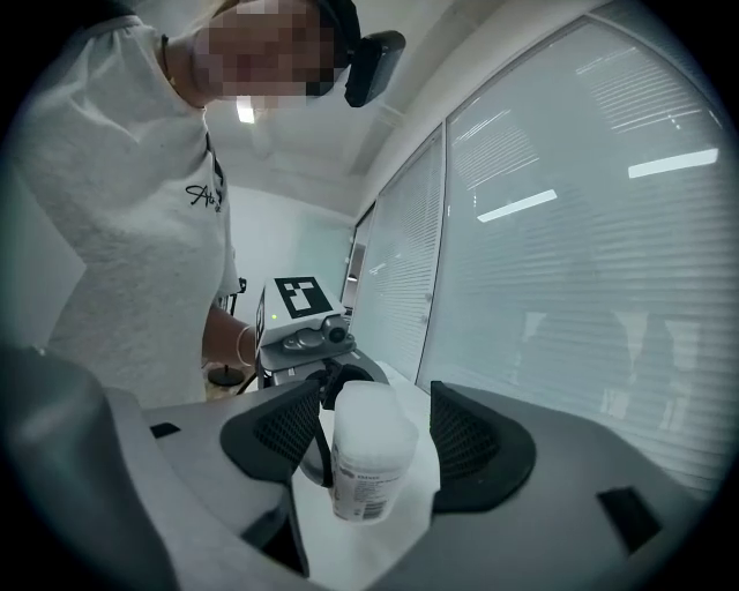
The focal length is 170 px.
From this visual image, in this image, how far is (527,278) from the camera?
1.198ft

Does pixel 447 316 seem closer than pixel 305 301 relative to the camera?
No

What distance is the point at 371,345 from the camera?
3.857 feet

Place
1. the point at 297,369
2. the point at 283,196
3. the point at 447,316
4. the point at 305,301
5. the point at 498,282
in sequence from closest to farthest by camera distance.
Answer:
the point at 297,369 < the point at 305,301 < the point at 498,282 < the point at 447,316 < the point at 283,196

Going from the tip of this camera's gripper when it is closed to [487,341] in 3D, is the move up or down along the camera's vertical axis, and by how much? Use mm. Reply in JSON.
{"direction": "down", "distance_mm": 70}

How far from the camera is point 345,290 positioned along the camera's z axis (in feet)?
8.300

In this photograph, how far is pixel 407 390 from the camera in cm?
60.3

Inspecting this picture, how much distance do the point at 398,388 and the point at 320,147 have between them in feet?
10.719

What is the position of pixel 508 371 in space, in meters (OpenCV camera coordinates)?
(0.353, 0.188, 0.366)

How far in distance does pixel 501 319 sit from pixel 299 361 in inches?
19.82

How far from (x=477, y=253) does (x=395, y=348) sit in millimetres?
589

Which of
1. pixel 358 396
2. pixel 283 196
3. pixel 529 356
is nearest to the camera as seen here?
pixel 358 396

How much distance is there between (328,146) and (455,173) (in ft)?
8.258

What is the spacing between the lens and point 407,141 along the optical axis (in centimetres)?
124.6

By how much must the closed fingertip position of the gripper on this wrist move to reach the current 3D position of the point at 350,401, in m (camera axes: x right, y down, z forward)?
(-0.008, 0.017, 0.002)

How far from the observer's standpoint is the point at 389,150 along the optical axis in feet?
5.548

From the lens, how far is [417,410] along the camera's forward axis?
18.47 inches

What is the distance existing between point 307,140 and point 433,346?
323.0 centimetres

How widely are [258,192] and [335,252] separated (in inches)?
60.42

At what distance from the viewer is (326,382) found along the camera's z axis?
16.2cm

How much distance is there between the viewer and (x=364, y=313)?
142.7 cm

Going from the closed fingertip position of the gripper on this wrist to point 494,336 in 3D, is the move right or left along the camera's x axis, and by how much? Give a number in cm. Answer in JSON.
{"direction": "right", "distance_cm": 35.1}

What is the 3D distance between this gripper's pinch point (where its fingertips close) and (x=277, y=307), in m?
0.094

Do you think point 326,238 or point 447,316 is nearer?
point 447,316

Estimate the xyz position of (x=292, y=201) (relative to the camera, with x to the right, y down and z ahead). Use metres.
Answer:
(-1.190, -1.460, 2.297)

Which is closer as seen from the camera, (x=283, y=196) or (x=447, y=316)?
(x=447, y=316)

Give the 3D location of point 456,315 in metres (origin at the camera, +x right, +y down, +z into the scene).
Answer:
(0.296, 0.060, 0.575)
